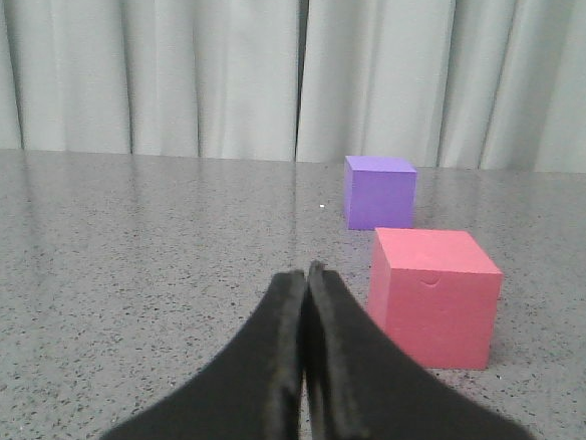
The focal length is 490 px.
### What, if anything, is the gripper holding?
Nothing

### How much farther from the viewer is pixel (185,10) than pixel (327,323) (centimeters)? Answer in a sentence.
The extra depth of pixel (185,10) over pixel (327,323) is 57.0 cm.

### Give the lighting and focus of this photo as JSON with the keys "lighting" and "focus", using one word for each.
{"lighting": "even", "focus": "sharp"}

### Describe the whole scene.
A pinkish-red cube and a purple cube sit on a grey speckled surface, with the purple one farther back. A pale, pleated curtain-like backdrop runs across the back. A dark pointed shape, likely part of the gripper, comes up from the bottom edge of the view.

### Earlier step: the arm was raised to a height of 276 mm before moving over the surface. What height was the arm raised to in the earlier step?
276 mm

